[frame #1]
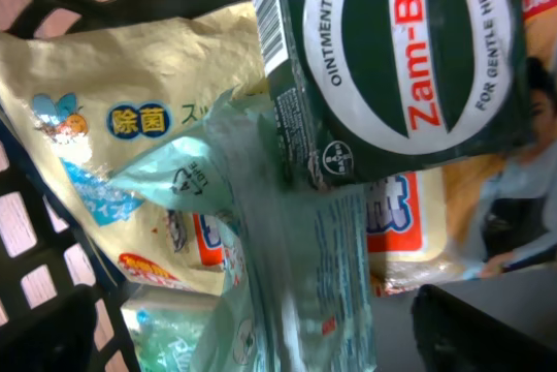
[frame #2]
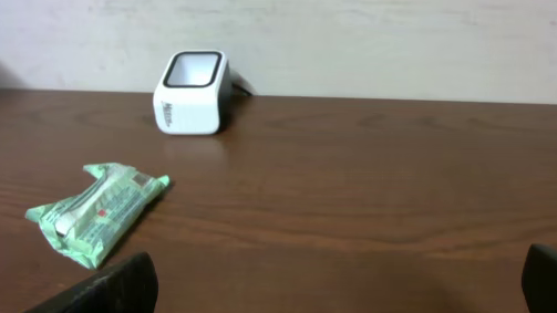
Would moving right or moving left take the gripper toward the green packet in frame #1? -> Right.
